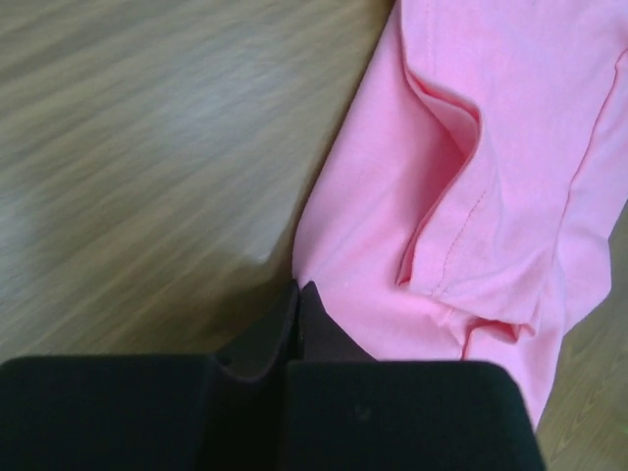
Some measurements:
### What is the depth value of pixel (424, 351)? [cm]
18.2 centimetres

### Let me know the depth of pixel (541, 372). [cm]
24.7 centimetres

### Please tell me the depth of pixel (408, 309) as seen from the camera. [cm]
17.4 centimetres

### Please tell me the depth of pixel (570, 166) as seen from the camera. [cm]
23.0 centimetres

